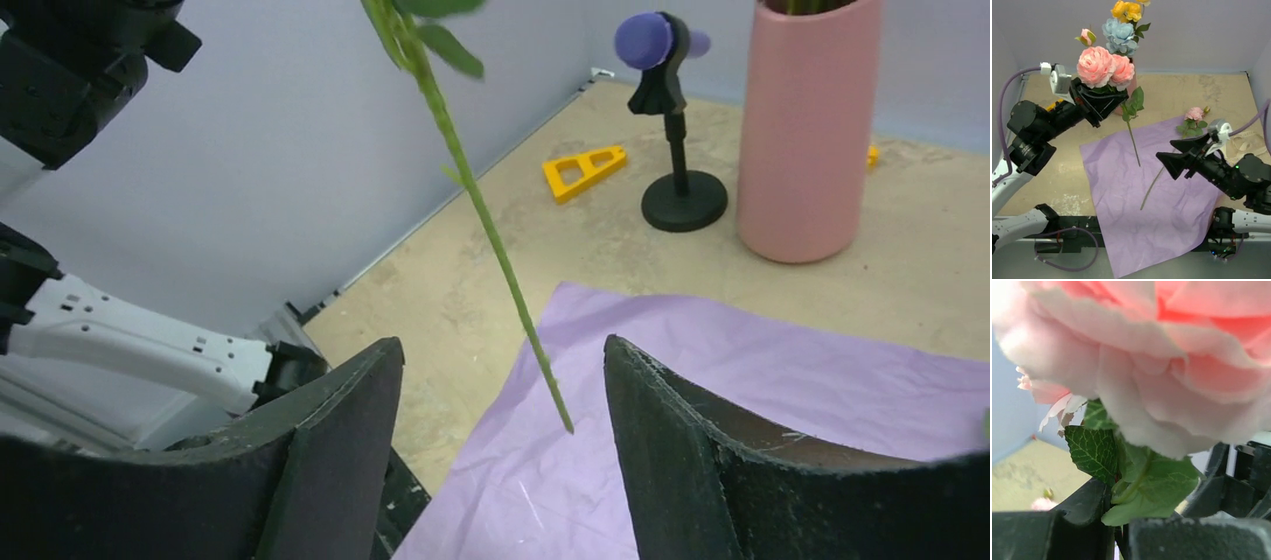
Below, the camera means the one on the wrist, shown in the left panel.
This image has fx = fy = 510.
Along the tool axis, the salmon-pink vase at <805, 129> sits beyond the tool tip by 33 cm.
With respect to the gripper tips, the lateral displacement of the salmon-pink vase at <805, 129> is 27 cm to the right.
